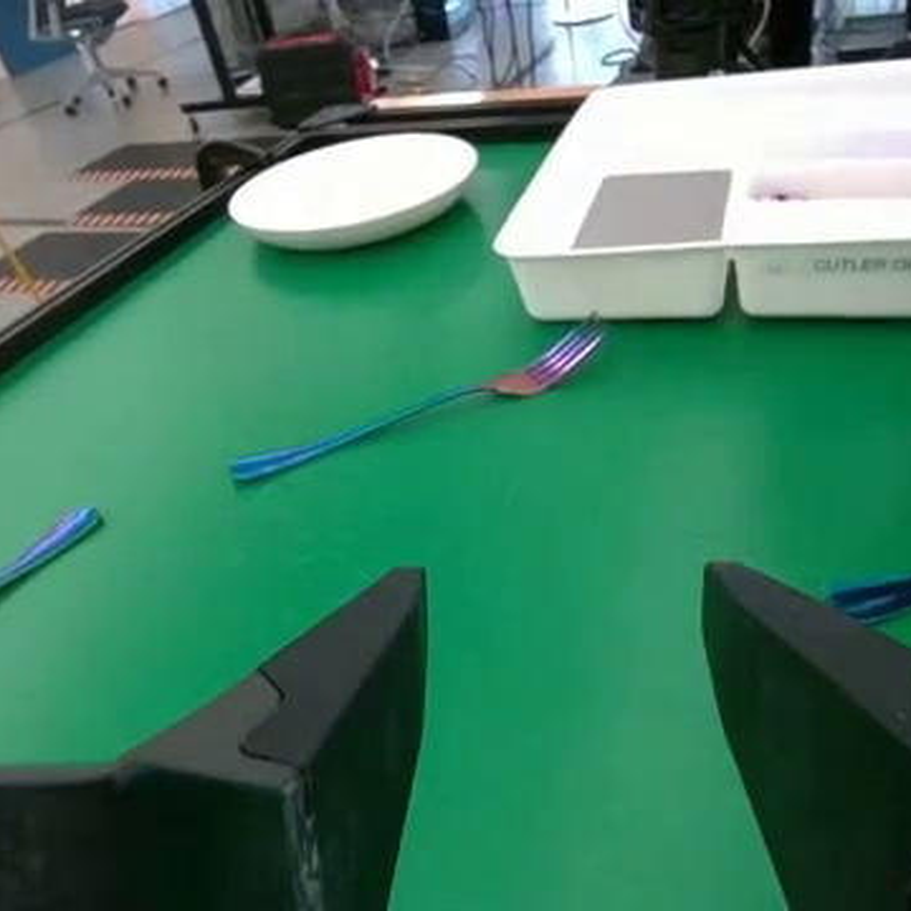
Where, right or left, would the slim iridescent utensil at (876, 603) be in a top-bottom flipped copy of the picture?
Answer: right
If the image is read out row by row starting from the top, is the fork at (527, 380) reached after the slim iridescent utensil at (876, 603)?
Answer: no
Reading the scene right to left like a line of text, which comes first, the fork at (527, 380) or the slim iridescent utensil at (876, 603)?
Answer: the slim iridescent utensil
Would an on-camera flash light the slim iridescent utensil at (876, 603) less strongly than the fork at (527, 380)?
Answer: no
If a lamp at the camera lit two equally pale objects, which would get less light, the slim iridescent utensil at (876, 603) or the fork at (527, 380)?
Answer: the fork
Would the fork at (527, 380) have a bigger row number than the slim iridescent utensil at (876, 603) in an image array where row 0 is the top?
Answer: no
